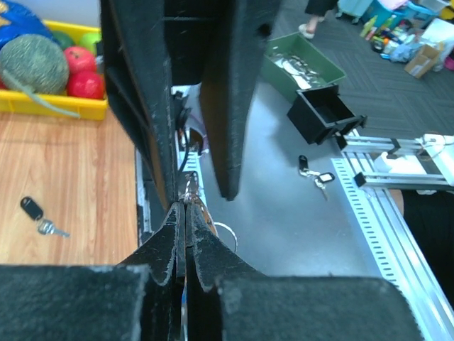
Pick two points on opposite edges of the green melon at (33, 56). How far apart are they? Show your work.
Physical span ≈ 10.2 cm
Edges: (29, 89), (37, 35)
Span in pixels = sqrt((37 - 29)^2 + (89 - 35)^2) = 55 px
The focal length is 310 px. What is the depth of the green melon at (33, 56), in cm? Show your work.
Depth = focal length * physical span / span in pixels = 310 * 10.2 / 55 = 57.5 cm
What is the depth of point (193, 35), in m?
0.16
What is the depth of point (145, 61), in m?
0.12
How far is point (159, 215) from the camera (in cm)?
55.6
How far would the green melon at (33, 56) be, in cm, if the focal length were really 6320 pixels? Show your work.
Depth = focal length * physical span / span in pixels = 6320 * 10.2 / 55 = 1172.1 cm
